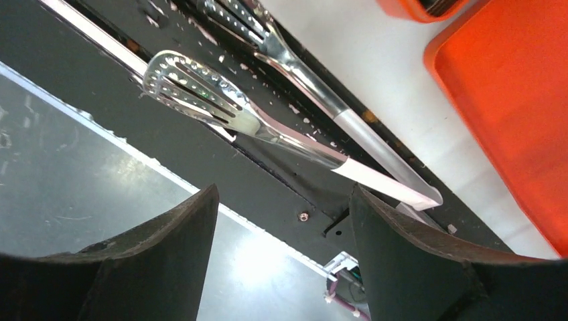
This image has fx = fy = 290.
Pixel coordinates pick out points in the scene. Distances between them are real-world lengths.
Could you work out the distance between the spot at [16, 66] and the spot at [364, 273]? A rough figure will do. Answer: 0.28 m
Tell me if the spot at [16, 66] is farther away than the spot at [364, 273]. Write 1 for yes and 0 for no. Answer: 1
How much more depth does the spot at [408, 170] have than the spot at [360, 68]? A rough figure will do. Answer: 0.05 m
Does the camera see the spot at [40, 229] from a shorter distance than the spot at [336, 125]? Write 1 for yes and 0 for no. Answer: 0
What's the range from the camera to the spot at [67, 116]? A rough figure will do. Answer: 0.24 m
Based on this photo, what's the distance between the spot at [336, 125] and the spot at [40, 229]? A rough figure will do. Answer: 0.32 m
